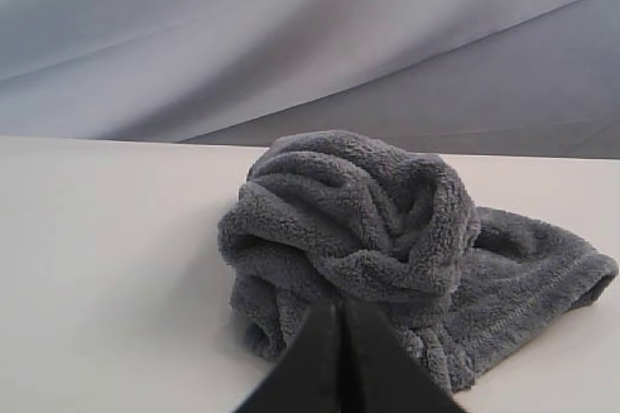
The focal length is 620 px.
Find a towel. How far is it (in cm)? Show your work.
Position in the image: (376, 243)
Edges: (220, 222), (563, 314)
Apparent span = √((563 − 220)² + (314 − 222)²) = 355 px
Physical span ≈ 24.4 cm
Depth = focal length × physical span ÷ apparent span = 620 × 24.4 ÷ 355 = 42.6 cm
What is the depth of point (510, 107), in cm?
109.7
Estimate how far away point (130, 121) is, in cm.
111.7
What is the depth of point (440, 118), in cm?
110.8
